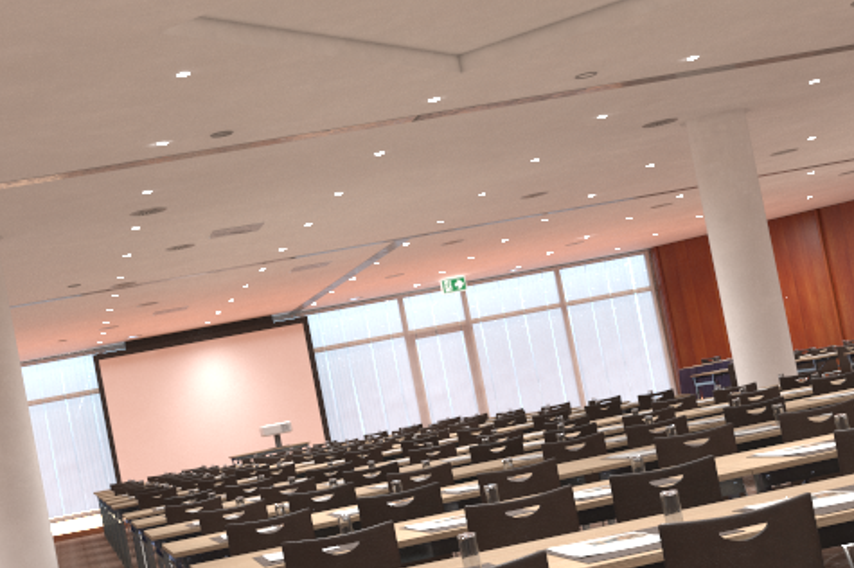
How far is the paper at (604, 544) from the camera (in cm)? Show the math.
Opposite edges: (552, 554), (658, 534)
True size ≈ 32.4 cm
Apparent size = √((658 − 552)² + (554 − 534)²) = 108 px
Focal length ≈ 1590 px
Depth = focal length × true size / apparent size = 1590 × 32.4 / 108 = 477.0 cm
